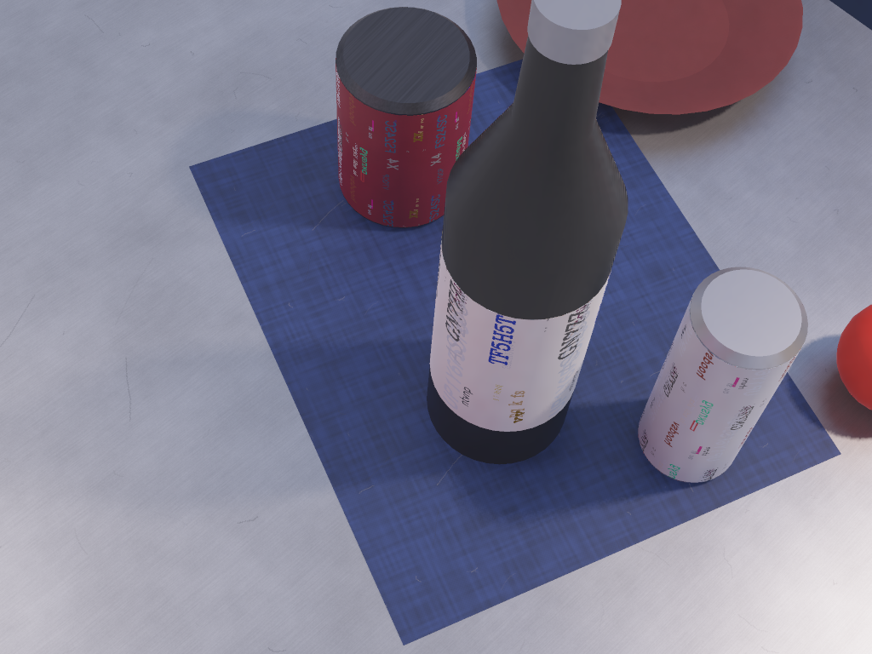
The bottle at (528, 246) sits 507 mm from the camera.
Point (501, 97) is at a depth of 800 mm.
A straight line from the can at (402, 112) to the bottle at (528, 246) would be 174 mm long.
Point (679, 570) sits 651 mm from the camera.
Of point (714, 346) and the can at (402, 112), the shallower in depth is point (714, 346).
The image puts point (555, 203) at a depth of 495 mm.
